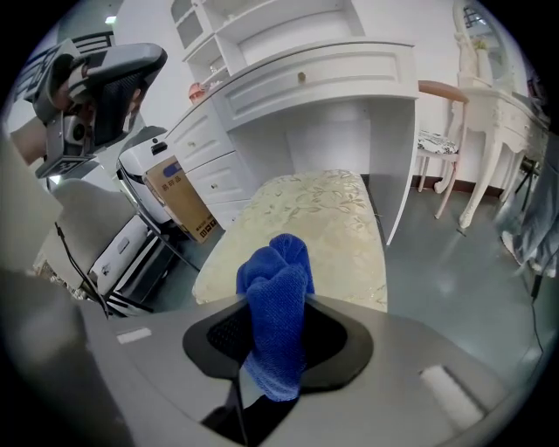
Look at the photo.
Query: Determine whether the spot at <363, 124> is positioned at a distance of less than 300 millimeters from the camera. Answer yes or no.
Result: No
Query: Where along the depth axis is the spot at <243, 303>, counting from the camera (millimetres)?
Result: Estimated at 79 millimeters.
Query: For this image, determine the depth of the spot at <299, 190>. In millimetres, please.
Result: Depth: 242 millimeters.
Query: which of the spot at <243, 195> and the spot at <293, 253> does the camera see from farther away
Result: Farther: the spot at <243, 195>
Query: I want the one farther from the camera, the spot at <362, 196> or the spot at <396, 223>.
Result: That's the spot at <396, 223>.
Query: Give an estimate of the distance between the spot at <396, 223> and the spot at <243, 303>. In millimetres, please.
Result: Close to 610 millimeters.
